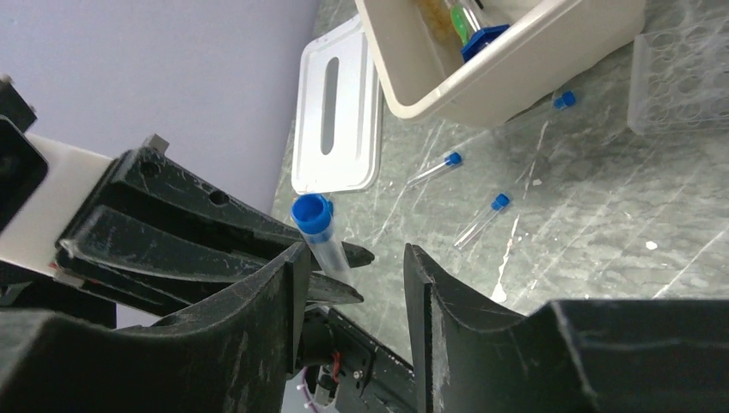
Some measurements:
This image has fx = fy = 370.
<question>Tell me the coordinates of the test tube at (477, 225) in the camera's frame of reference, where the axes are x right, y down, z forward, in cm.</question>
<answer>(12.0, 2.4, 42.2)</answer>
